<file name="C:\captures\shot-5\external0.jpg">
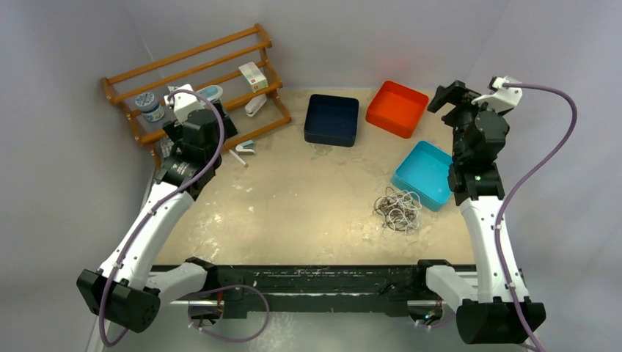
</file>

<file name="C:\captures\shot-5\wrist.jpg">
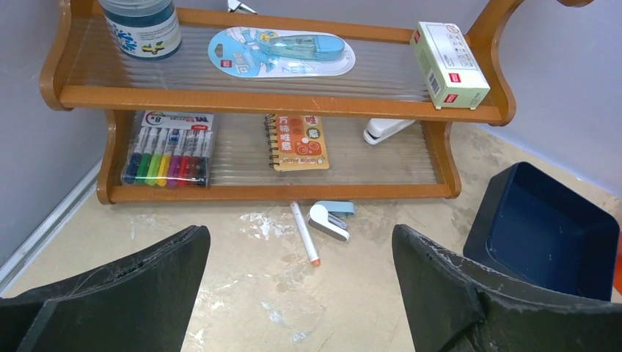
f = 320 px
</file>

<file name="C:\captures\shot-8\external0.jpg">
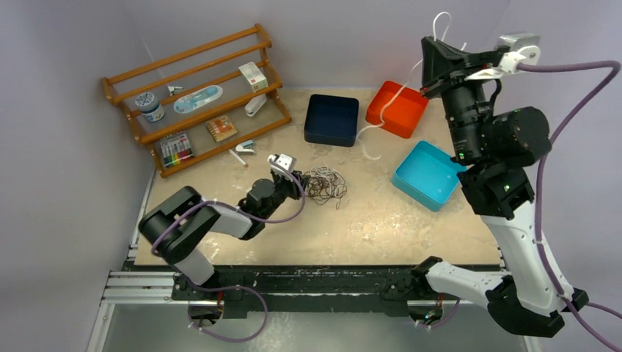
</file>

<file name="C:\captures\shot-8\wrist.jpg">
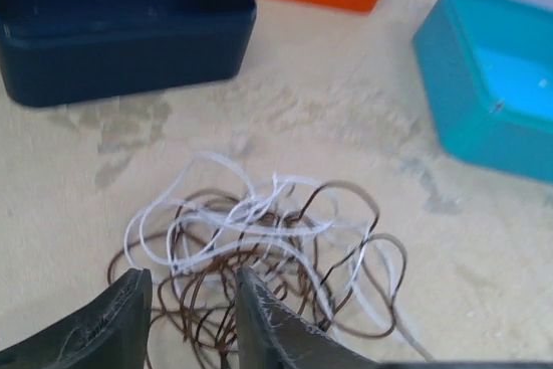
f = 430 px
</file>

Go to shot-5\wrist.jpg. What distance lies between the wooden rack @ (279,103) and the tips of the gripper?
About 21.1cm
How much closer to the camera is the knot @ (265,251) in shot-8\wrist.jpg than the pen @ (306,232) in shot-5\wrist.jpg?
16.5cm
